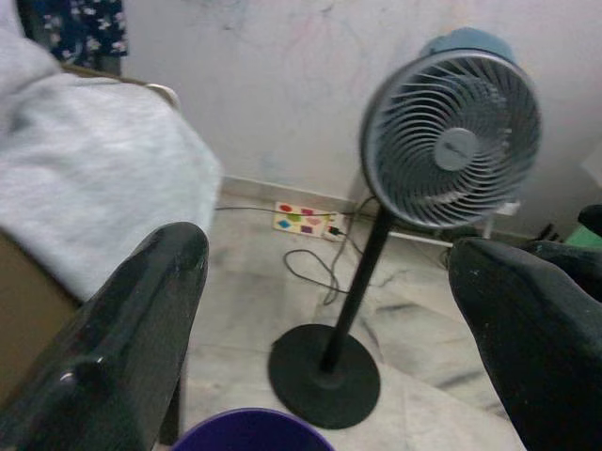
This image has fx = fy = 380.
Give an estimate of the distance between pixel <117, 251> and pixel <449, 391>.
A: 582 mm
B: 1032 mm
B

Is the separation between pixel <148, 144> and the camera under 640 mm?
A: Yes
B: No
A

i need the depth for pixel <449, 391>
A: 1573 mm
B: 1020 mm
B

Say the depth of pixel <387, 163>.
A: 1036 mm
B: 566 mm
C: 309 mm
B

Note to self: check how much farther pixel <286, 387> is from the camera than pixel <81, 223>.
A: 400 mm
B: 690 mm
B

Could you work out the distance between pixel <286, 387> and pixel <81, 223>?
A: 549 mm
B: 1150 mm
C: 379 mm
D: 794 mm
D

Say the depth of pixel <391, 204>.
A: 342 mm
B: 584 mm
B

